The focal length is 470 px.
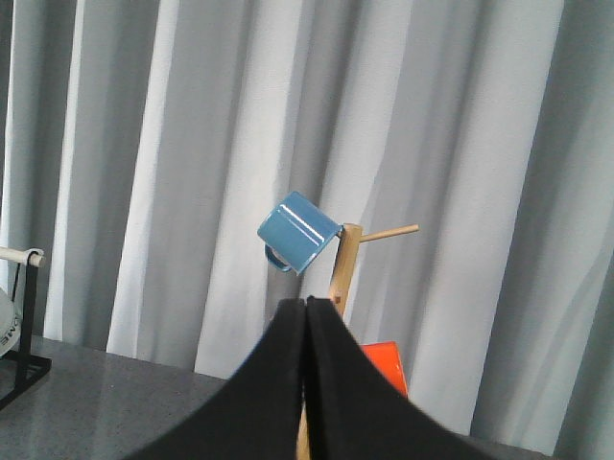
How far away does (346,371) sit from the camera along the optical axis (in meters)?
0.08

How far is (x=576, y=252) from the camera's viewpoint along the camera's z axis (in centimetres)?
60.9

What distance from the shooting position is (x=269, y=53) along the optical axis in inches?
23.98

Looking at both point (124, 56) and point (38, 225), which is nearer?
point (124, 56)

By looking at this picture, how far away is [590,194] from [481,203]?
0.428 ft

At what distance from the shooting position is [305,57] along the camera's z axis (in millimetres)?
615

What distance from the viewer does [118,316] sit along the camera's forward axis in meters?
0.70

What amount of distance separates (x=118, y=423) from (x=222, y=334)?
0.18 meters

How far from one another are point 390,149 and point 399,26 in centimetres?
15.1

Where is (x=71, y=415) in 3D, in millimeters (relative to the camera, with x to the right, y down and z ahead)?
(-273, 232, 561)

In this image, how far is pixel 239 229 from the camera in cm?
66.6

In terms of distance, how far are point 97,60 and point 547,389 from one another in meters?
0.75

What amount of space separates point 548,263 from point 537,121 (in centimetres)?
18.5

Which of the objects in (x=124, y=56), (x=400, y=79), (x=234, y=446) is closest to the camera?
(x=234, y=446)

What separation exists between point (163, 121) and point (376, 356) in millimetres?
397

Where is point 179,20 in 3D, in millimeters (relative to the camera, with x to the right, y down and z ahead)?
(-156, -250, 600)

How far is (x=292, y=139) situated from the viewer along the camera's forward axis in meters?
0.63

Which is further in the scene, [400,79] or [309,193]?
[309,193]

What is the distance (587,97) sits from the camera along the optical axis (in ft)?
1.93

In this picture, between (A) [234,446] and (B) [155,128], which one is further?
(B) [155,128]

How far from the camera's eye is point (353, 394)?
0.07m

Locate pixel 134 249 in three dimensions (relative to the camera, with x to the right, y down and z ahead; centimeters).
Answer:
(-23.7, 4.3, 66.4)

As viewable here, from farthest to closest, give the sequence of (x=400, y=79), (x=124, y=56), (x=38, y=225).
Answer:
(x=38, y=225)
(x=124, y=56)
(x=400, y=79)
